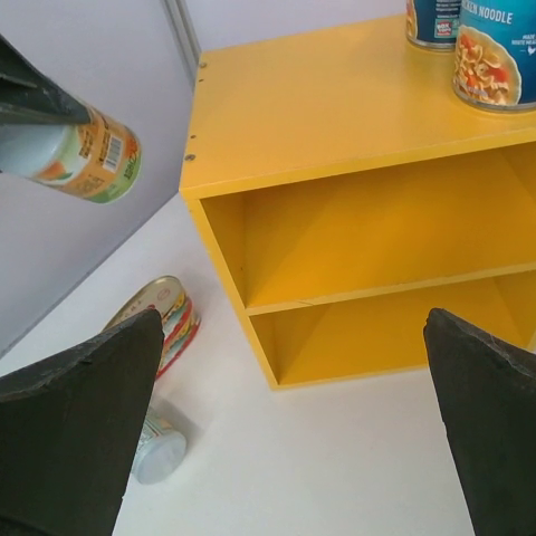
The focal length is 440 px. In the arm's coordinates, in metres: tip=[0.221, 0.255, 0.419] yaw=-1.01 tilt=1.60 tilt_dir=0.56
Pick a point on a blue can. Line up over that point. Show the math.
Blue can: at (516, 47)
Going straight down, the gripper lands at: (354, 531)
Error right in the picture ≈ 0.146 m
Error up in the picture ≈ 0.212 m
Picture right, in the arm's axes = (cos(yaw), sin(yaw)) = (cos(-1.01), sin(-1.01)) = (0.532, -0.847)
Picture up, in the arm's axes = (-sin(yaw), cos(yaw)) = (0.847, 0.532)
Move = error right × picture right + error up × picture up = 0.146 × (0.532, -0.847) + 0.212 × (0.847, 0.532) = (0.257, -0.011) m
Goal = tip + move = (0.221, 0.255) + (0.257, -0.011) = (0.478, 0.244) m
Distance to move = √(0.257² + (-0.011)²) = 0.257 m
Already lined up (within 0.02 m)? 0.257 ≥ 0.02, so no
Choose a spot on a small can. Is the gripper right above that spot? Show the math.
Small can: at (432, 19)
Going straight down, the gripper lands at: (354, 531)
Error right in the picture ≈ 0.118 m
Error up in the picture ≈ 0.330 m
Picture right, in the arm's axes = (cos(yaw), sin(yaw)) = (cos(-1.01), sin(-1.01)) = (0.532, -0.847)
Picture up, in the arm's axes = (-sin(yaw), cos(yaw)) = (0.847, 0.532)
Move = error right × picture right + error up × picture up = 0.118 × (0.532, -0.847) + 0.330 × (0.847, 0.532) = (0.342, 0.076) m
Goal = tip + move = (0.221, 0.255) + (0.342, 0.076) = (0.563, 0.331) m
Distance to move = √(0.342² + 0.076²) = 0.350 m
Lined up (within 0.02 m)? 0.350 ≥ 0.02, so no
